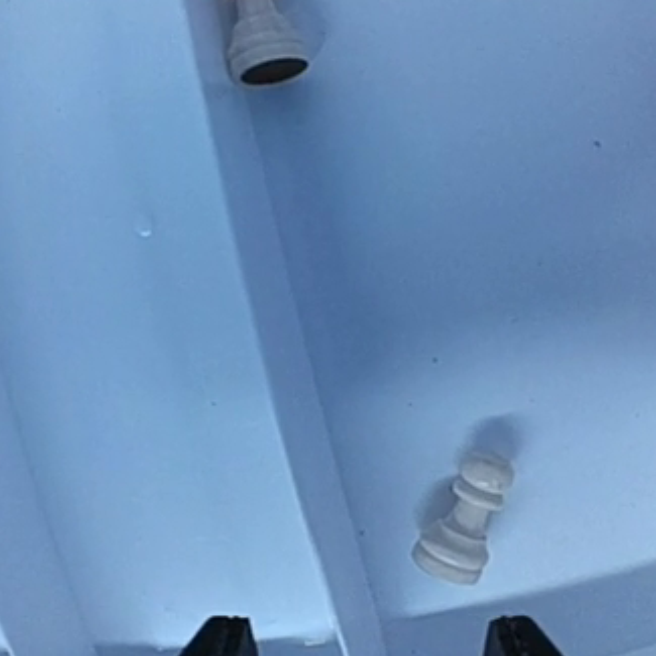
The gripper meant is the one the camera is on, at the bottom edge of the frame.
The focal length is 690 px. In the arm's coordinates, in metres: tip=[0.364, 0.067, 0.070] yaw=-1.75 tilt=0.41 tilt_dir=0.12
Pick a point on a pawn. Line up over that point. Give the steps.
Pawn: pixel (453, 554)
Going straight down, the gripper lands at: (399, 525)
Offset right in the image ≈ 0.013 m
Offset up in the image ≈ -0.002 m
Image right, in the arm's axes = (cos(yaw), sin(yaw)) = (cos(-1.75), sin(-1.75)) = (-0.178, -0.984)
Image up, in the arm's axes = (-sin(yaw), cos(yaw)) = (0.984, -0.178)
Move = offset right × image right + offset up × image up = 0.013 × (-0.178, -0.984) + (-0.002) × (0.984, -0.178) = (-0.004, -0.012) m
New position = tip + move = (0.364, 0.067) + (-0.004, -0.012) = (0.360, 0.055) m
Length of the move = √((-0.004)² + (-0.012)²) = 0.013 m
Already lined up (within 0.02 m)? 0.013 < 0.02, so yes
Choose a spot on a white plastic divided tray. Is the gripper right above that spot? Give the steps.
White plastic divided tray: pixel (107, 344)
Going straight down, the gripper lands at: (399, 525)
Offset right in the image ≈ -0.067 m
Offset up in the image ≈ 0.041 m
Image right, in the arm's axes = (cos(yaw), sin(yaw)) = (cos(-1.75), sin(-1.75)) = (-0.178, -0.984)
Image up, in the arm's axes = (-sin(yaw), cos(yaw)) = (0.984, -0.178)
Move = offset right × image right + offset up × image up = -0.067 × (-0.178, -0.984) + 0.041 × (0.984, -0.178) = (0.052, 0.059) m
New position = tip + move = (0.364, 0.067) + (0.052, 0.059) = (0.416, 0.126) m
Length of the move = √(0.052² + 0.059²) = 0.079 m
Lined up (within 0.02 m)? 0.079 ≥ 0.02, so no
